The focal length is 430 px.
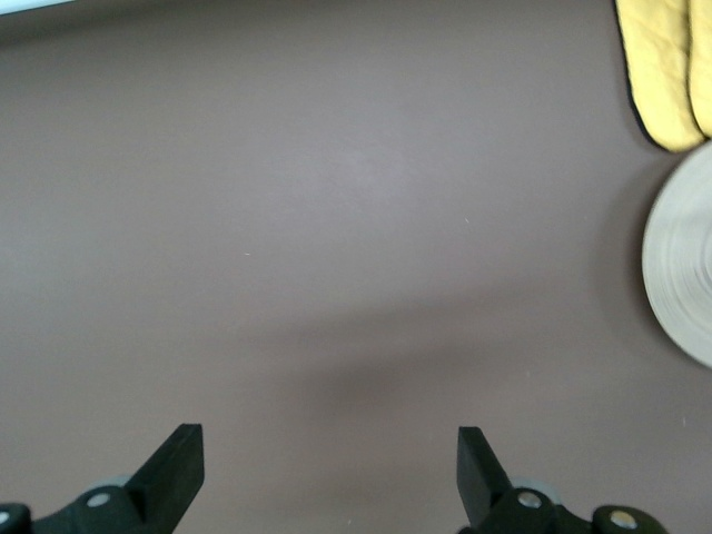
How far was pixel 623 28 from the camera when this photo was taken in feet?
1.63

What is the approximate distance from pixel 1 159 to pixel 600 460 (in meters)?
0.87

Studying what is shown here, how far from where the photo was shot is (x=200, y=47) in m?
0.53

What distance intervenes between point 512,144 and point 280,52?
30.4cm

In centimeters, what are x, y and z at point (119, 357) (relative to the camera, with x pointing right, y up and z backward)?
(-32.0, -11.4, -57.0)

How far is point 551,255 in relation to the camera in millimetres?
534

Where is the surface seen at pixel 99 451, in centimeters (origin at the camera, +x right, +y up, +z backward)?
(-35.6, -24.5, -58.5)

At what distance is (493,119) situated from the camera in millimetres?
521

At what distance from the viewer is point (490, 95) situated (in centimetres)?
51.8

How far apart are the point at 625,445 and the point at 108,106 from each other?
0.79m

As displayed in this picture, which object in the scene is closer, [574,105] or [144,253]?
[574,105]

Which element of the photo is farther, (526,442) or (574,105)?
(526,442)

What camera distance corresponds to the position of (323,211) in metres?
0.54

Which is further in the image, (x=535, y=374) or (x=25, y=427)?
(x=25, y=427)

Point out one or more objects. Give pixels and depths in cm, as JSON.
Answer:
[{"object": "mitt", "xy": [669, 67], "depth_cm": 48.9}]

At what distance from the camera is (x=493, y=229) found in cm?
53.2

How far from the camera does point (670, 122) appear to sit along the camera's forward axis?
49.4 centimetres

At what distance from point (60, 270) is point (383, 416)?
1.525ft
